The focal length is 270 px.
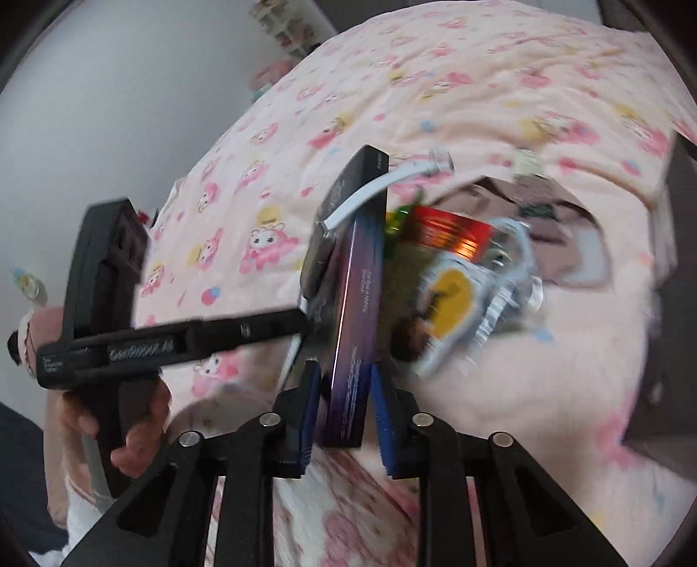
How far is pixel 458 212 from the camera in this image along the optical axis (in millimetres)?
199

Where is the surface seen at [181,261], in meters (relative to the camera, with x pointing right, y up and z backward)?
(-0.301, 0.068, -0.428)

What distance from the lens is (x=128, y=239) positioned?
117mm

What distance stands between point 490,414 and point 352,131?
38.6 cm

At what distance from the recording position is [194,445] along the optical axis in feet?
0.203

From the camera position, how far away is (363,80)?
0.426 m

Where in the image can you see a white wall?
[109, 109]

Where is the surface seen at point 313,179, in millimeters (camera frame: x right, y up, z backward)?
(-41, 151, -317)

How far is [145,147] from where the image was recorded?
1.182 m

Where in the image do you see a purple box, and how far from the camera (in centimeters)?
[355,314], 13.2 centimeters

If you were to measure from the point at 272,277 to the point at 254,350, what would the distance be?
0.083 m

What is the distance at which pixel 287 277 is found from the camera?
0.932 ft

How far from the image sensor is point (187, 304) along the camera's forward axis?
0.359 meters

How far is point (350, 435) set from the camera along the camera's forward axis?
0.114m

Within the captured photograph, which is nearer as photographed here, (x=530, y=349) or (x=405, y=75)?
(x=530, y=349)

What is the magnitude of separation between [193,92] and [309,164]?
181.7 cm

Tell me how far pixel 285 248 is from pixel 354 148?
6.37 inches

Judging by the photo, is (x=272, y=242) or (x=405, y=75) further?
(x=405, y=75)

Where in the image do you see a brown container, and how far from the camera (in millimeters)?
(566,244), 155 millimeters

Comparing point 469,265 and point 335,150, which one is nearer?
point 469,265
